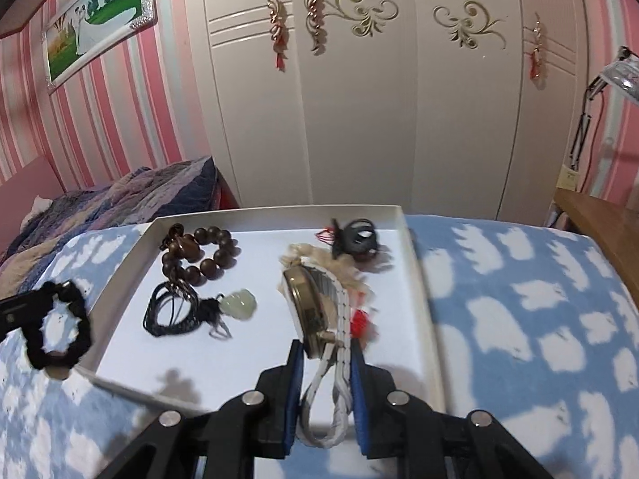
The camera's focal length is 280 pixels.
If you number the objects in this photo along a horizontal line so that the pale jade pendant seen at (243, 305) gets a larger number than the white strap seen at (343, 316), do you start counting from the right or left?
right
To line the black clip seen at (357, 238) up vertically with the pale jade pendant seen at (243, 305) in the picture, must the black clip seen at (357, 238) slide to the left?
yes
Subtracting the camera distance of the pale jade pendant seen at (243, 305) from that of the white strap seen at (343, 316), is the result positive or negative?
negative
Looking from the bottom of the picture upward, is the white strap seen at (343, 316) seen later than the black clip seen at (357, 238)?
no
